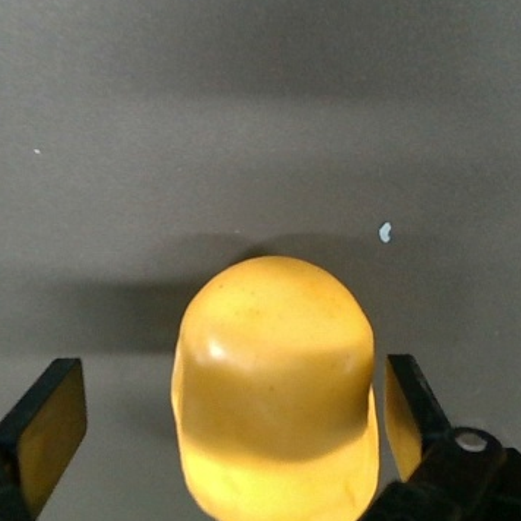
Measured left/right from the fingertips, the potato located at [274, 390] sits 0.011 meters right.
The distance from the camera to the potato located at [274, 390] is 0.137 meters.
